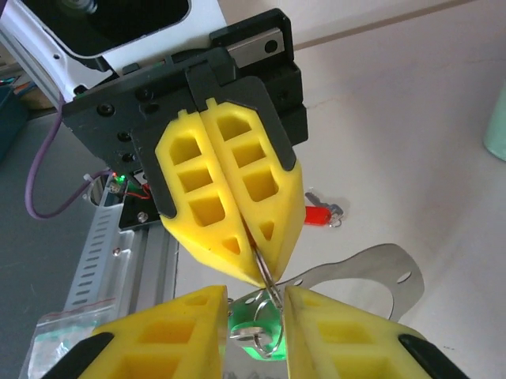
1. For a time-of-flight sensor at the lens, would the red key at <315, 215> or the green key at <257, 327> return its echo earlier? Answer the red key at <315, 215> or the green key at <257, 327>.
the green key
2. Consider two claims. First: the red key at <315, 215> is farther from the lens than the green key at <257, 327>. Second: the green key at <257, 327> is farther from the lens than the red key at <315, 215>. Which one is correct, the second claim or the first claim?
the first claim
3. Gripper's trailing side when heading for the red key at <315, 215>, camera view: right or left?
left
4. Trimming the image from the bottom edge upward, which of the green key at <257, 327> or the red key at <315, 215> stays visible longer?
the red key
